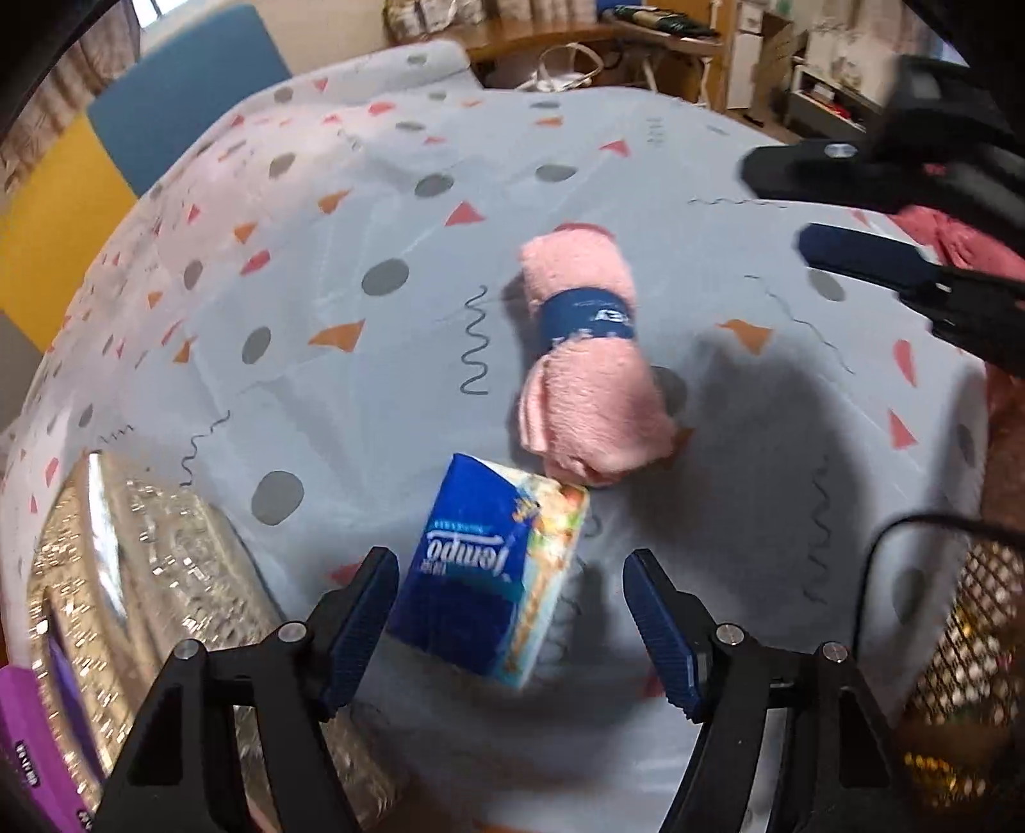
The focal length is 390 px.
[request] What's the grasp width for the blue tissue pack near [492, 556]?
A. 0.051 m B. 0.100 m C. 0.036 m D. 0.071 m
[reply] A
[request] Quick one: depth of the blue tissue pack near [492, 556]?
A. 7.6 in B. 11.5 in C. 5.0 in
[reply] C
